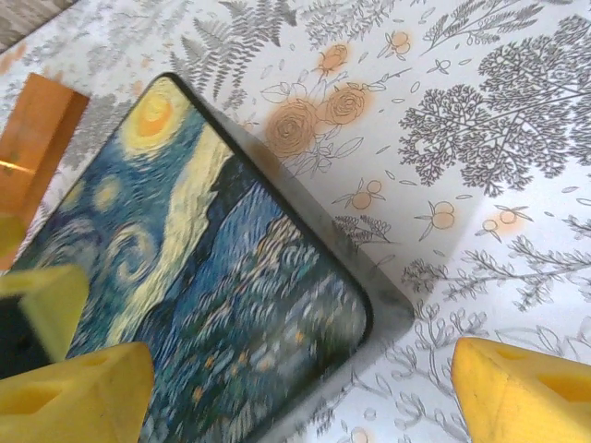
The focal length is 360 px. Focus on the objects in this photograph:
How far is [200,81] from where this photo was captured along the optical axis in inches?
12.21

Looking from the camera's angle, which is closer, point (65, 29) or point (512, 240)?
point (512, 240)

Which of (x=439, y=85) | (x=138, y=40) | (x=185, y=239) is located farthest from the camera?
(x=138, y=40)

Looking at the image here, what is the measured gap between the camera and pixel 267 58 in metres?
0.279

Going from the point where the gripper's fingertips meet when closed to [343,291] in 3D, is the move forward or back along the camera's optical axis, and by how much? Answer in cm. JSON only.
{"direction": "forward", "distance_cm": 2.7}

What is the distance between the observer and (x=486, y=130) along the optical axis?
0.192 metres

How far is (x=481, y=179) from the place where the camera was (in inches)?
7.40

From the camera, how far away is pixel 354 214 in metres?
0.218

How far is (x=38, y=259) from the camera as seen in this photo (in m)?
0.213

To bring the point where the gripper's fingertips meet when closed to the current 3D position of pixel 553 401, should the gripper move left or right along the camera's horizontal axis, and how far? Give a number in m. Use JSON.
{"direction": "right", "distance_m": 0.043}

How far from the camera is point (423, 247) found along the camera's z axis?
19.4 centimetres

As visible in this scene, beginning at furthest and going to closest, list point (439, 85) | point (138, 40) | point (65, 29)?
point (65, 29) > point (138, 40) > point (439, 85)

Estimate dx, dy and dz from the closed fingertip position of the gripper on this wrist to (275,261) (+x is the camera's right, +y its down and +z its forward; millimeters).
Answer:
(-10, -21, 42)

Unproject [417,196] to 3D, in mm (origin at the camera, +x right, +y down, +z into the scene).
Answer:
(67, -14, 202)

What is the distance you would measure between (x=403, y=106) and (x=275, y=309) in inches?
5.97

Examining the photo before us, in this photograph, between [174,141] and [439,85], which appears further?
[439,85]

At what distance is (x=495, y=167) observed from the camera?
7.32 inches

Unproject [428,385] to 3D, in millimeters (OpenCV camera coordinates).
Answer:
(65, 82, 179)

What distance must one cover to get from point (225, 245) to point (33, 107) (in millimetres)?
406

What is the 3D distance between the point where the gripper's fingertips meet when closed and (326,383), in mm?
33

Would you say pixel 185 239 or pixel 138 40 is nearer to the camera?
pixel 185 239

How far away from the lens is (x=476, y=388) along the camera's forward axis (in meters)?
0.083

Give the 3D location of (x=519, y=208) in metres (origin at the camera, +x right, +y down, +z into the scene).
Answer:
(0.109, -0.006, 0.177)

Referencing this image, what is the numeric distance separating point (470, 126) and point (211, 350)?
173 mm

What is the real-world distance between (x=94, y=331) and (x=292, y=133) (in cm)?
16.9

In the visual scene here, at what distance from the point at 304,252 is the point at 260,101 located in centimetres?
17.7

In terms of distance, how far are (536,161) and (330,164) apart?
0.369 ft
